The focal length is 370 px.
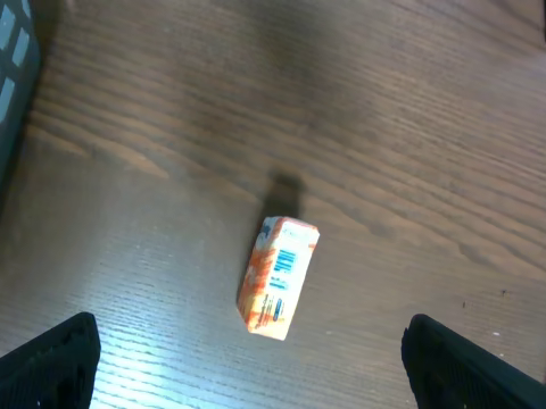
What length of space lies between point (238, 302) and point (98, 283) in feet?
0.335

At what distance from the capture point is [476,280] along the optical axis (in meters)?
0.316

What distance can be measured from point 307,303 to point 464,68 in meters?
0.239

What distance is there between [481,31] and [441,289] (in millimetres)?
225

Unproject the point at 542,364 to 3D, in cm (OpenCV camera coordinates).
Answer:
(22.6, 13.5, 32.4)

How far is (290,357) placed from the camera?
0.282 metres

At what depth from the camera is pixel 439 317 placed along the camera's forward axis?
0.308m

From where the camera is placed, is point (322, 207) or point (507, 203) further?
point (507, 203)

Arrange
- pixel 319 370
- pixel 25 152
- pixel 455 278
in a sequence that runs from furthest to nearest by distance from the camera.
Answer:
pixel 455 278 > pixel 319 370 > pixel 25 152

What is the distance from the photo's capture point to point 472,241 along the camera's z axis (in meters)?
0.317

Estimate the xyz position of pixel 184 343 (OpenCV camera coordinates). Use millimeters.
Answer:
(-65, 103, 267)

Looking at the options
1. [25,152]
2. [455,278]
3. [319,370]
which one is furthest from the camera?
[455,278]

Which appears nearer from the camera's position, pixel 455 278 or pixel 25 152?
pixel 25 152

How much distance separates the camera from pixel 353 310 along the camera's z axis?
0.294 metres

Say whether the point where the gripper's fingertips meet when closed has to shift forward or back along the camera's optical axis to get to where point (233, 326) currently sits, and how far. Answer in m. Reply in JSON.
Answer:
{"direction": "forward", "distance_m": 0.180}

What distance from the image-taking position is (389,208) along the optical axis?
0.304m

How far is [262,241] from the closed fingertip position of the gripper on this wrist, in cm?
16.4

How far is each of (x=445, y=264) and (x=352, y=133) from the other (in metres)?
0.132

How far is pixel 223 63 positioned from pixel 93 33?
98mm

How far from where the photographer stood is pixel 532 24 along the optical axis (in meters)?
0.340

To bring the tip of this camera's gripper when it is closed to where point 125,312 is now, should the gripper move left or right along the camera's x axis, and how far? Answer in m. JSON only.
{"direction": "left", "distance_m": 0.099}

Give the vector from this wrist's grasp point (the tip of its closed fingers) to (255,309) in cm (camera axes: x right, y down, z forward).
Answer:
(-0.4, 3.1, 13.3)

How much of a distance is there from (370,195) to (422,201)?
4.6cm

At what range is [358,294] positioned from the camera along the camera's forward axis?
295 millimetres

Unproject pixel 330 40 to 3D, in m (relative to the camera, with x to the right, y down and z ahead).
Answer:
(0.046, -0.133, 0.302)

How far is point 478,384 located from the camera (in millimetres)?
68
